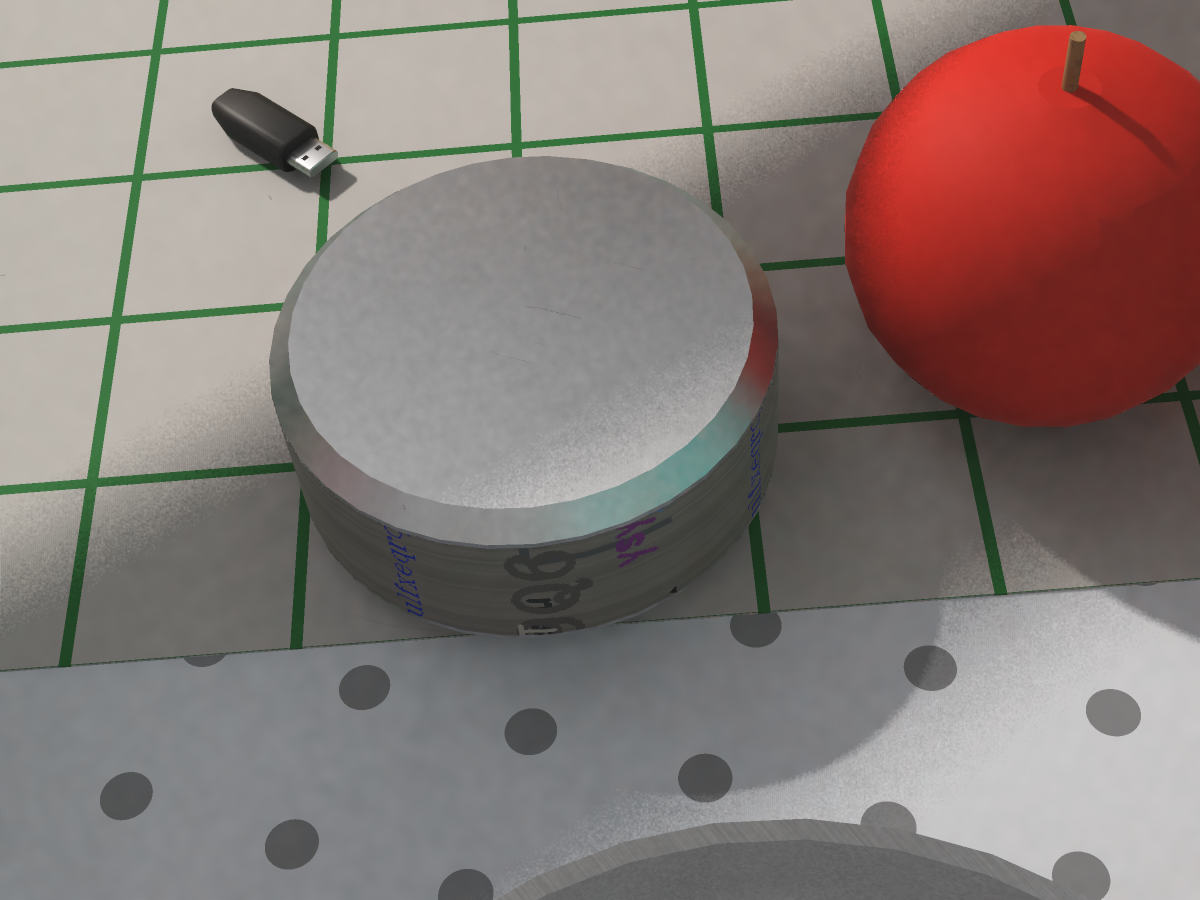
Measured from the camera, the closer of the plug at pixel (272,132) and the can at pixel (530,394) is the can.
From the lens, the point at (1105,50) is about 30cm away.
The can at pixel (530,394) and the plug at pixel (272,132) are 11cm apart.
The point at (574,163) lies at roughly 33cm from the camera.
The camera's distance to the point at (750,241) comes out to 36cm.
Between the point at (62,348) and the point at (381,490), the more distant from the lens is the point at (62,348).
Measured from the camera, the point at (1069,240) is 29cm away.
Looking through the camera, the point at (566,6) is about 41cm away.
